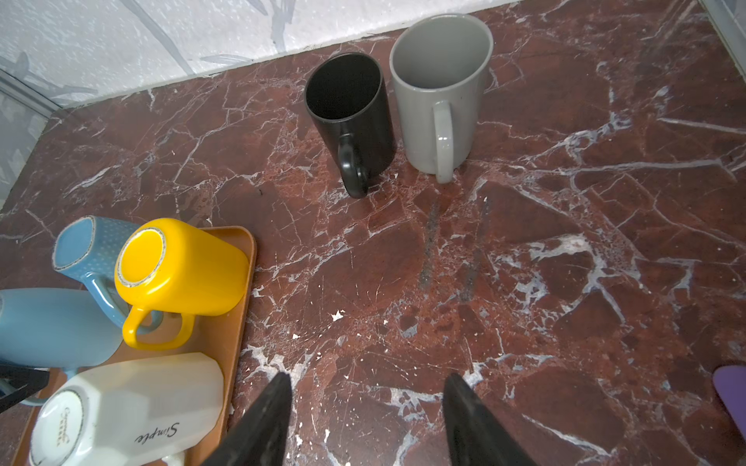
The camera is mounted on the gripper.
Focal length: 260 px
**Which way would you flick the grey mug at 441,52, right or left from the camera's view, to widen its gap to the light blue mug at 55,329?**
Right

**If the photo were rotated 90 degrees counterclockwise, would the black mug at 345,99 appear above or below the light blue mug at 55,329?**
Above

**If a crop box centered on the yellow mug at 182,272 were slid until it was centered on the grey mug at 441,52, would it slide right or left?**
Right

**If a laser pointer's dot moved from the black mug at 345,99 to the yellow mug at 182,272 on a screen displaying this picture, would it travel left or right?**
Left

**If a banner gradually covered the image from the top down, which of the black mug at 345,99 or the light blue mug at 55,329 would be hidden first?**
The black mug

